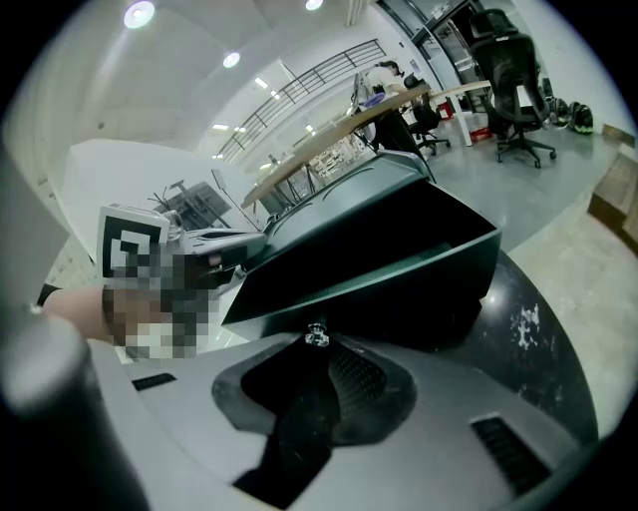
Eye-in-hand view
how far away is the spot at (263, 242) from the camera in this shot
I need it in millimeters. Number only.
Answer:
201
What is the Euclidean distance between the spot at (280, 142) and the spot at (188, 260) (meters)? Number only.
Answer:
6.249
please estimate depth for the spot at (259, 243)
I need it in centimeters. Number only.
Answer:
19.4
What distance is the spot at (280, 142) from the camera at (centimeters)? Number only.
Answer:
458.6
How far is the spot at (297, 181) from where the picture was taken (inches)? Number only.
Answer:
99.3
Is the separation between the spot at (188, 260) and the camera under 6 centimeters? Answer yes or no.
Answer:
No.
